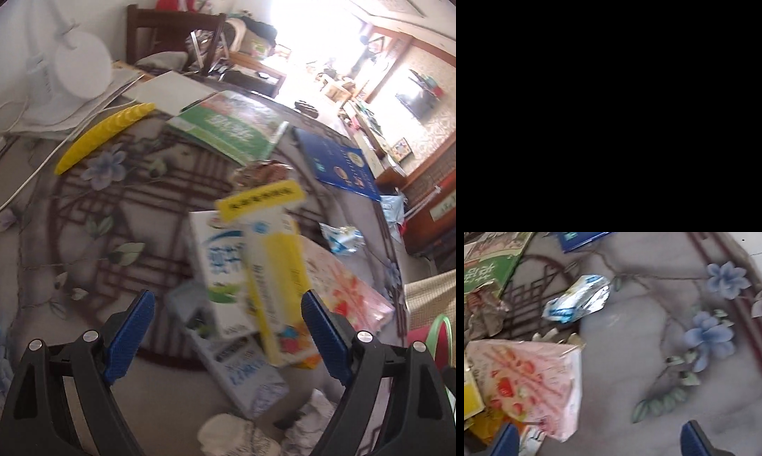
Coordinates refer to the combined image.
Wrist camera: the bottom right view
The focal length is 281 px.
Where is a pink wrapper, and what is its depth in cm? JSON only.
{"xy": [534, 381], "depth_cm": 24.9}
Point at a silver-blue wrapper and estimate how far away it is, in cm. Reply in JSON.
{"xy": [577, 300], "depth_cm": 34.1}
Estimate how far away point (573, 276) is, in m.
0.416
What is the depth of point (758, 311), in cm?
28.0
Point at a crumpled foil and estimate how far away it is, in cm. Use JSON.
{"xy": [487, 311], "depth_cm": 37.1}
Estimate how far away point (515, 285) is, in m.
0.457
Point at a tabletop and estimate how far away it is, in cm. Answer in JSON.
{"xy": [694, 386], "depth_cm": 26.5}
